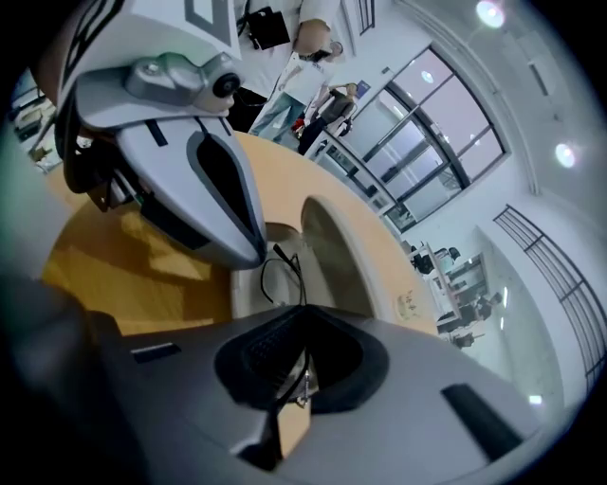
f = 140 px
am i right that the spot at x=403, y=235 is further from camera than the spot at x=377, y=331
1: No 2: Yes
2: Yes
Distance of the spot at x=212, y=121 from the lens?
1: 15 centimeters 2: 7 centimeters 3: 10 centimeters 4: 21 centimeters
2: 7 centimeters
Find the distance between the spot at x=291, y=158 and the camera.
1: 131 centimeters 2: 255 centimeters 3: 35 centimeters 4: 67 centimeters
3: 35 centimeters
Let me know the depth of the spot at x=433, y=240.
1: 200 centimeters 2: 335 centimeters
2: 335 centimeters
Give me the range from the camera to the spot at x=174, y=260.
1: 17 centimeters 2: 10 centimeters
2: 10 centimeters
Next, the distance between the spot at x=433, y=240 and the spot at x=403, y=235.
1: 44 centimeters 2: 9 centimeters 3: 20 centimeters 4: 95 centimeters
4: 95 centimeters
